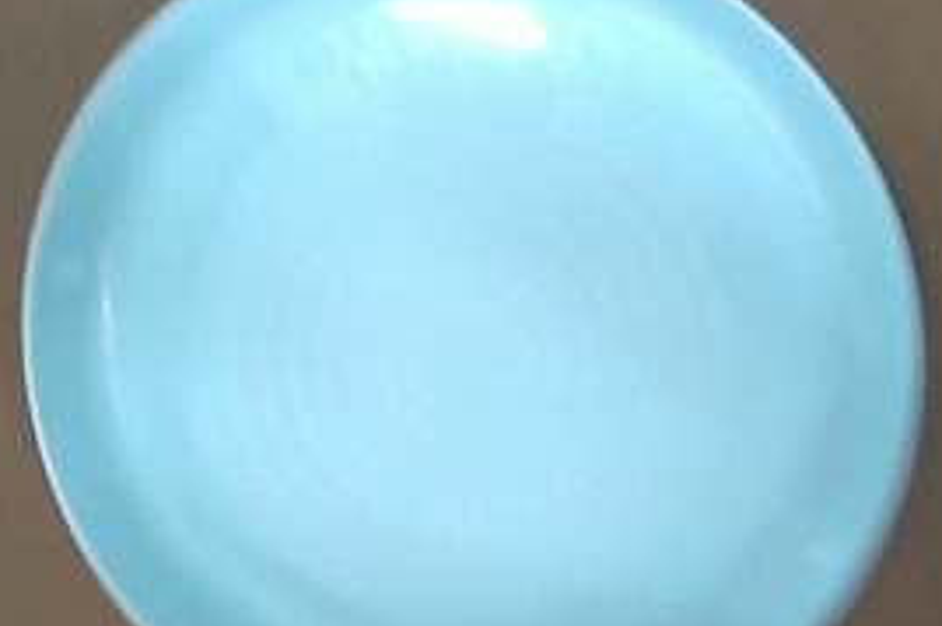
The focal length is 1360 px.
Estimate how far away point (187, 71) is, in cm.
27.2
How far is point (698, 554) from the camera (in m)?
0.301
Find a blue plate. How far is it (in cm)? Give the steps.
Position in the image: (471, 295)
Edge pixels: (26, 344), (919, 344)
Size in the image = 919 - 26 = 893 px
Real size ≈ 18.4 cm
Distance = focal length * real size / size in the image = 1360 * 18.4 / 893 = 28.0 cm
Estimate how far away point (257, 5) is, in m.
0.267
